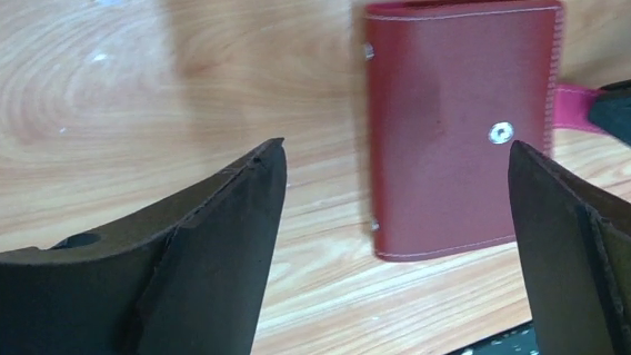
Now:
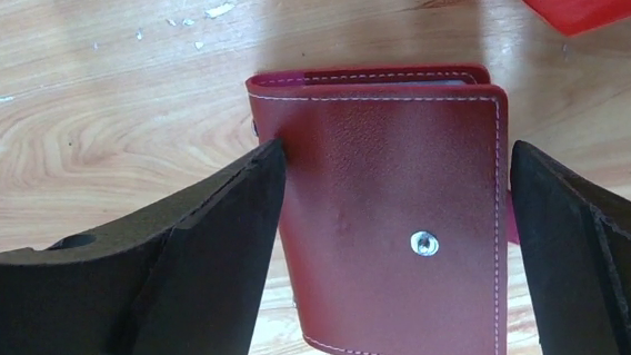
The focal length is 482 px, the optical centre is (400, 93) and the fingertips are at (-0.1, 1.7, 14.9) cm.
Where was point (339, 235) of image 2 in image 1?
[429, 136]
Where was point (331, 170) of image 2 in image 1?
[429, 77]
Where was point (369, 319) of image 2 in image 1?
[450, 208]
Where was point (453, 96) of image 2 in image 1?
[526, 7]
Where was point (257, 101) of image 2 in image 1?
[372, 22]
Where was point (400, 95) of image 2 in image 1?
[487, 9]
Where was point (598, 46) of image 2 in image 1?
out of view
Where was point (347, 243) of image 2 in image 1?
[436, 142]
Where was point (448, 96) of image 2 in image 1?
[522, 8]
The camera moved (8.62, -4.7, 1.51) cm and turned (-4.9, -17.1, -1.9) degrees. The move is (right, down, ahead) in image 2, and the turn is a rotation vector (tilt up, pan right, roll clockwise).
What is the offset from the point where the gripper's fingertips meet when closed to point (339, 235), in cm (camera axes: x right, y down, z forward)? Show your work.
In image 1: (429, 136)
Lens distortion: small
With the camera's turn undone = (429, 136) rotated by (4.9, 17.1, 1.9) degrees = (579, 99)
Shift in x = 579 − 339 = 240 px
Pixels from centre = 579 − 400 = 179 px
Depth = (focal length × move right − pixels from centre × move ahead) / shift = (482 × 8.62 − 179 × 1.51) / 240 = (4154.84 − 270.29) / 240 = 3884.55 / 240 = 16.2 cm
Right of the camera = (x − centre x) × depth / focal length = (339 − 400) × 16.2 / 482 = -2.1 cm
Down from the camera = (y − centre y) × depth / focal length = (235 − 93) × 16.2 / 482 = 4.8 cm
From the fingertips = (right, down, depth) − fingertips = (-2.1, 4.8, 16.2) − (-0.1, 1.7, 14.9) = (-2.0, 3.1, 1.3) cm
Between the fingers? no
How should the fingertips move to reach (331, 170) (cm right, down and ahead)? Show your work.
In image 1: (429, 77)
Lens distortion: small
With the camera's turn undone = (429, 77) rotated by (4.9, 17.1, 1.9) degrees = (583, 36)
Shift in x = 583 − 331 = 252 px
Pixels from centre = 583 − 400 = 183 px
Depth = (focal length × move right − pixels from centre × move ahead) / shift = (482 × 8.62 − 183 × 1.51) / 252 = (4154.84 − 276.33) / 252 = 3878.51 / 252 = 15.4 cm
Right of the camera = (x − centre x) × depth / focal length = (331 − 400) × 15.4 / 482 = -2.2 cm
Down from the camera = (y − centre y) × depth / focal length = (170 − 93) × 15.4 / 482 = 2.5 cm
From the fingertips = (right, down, depth) − fingertips = (-2.2, 2.5, 15.4) − (-0.1, 1.7, 14.9) = (-2.1, 0.8, 0.5) cm
Between the fingers? maybe
